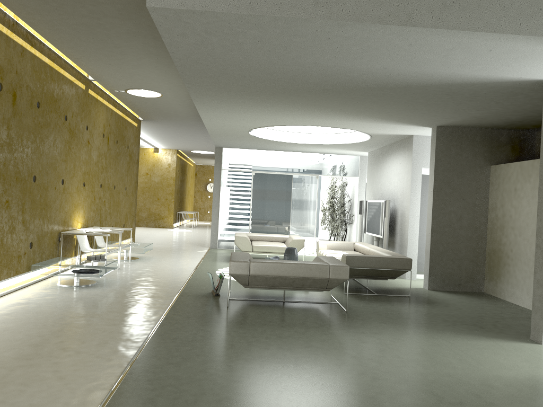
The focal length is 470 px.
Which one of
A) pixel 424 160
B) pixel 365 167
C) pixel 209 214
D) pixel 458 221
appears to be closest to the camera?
pixel 458 221

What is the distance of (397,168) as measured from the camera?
9.57m

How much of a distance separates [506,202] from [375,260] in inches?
89.5

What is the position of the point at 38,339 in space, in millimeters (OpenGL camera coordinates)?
(-2025, -1186, -4085)

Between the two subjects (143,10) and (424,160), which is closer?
(143,10)

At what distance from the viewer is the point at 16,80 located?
5718 millimetres

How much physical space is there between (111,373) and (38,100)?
4422 millimetres

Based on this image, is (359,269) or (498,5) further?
(359,269)

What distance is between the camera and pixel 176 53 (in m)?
4.57

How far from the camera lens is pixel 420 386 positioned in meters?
3.47

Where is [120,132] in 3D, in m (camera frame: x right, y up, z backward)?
(-3.40, 1.61, -10.59)

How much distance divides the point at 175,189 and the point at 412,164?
42.3 feet

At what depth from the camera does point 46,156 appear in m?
6.69

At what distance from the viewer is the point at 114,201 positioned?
1041 cm

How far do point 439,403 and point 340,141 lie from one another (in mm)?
7804

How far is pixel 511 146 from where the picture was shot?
307 inches

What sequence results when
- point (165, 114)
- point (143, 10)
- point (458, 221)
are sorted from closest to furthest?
1. point (143, 10)
2. point (458, 221)
3. point (165, 114)

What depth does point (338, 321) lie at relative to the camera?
5.28m

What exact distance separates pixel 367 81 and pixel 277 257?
4.21 m

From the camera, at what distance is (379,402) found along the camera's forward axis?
3.15 meters

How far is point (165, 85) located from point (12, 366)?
5.97 metres

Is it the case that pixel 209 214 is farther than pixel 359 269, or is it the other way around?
pixel 209 214

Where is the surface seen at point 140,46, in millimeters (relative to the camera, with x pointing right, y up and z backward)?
(-1759, 2109, -6328)
